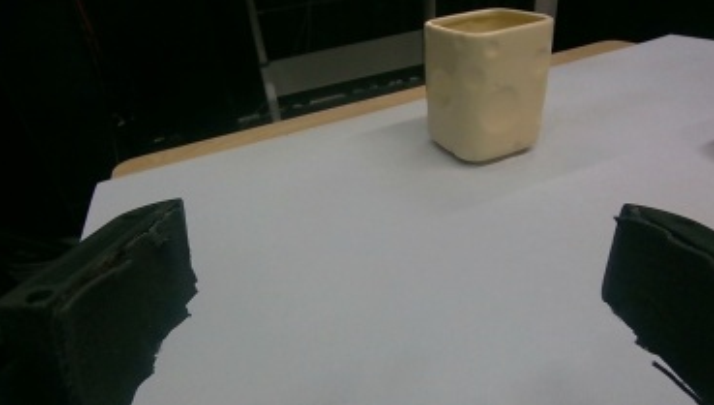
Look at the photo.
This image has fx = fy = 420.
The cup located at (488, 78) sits 0.32m from the camera.
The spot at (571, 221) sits 0.29m from the camera.
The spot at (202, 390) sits 0.21m from the camera.
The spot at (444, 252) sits 0.28m from the camera.
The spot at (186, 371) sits 0.22m from the camera.
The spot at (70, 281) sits 0.06m from the camera.
